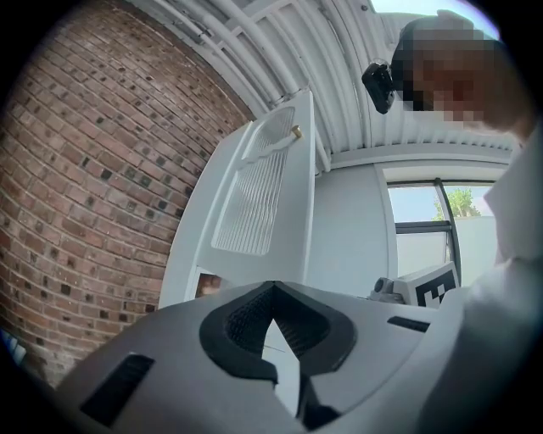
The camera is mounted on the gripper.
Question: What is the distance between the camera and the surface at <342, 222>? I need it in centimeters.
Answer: Approximately 134.2 cm.

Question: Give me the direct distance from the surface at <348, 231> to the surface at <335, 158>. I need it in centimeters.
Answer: Approximately 100.8 cm.

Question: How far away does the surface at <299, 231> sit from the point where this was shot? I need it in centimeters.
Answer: Approximately 17.4 cm.

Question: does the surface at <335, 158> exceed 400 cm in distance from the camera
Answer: No.

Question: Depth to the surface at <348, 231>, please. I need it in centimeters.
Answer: Approximately 127.0 cm.

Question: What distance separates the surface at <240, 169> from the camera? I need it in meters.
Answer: Approximately 0.376 m.

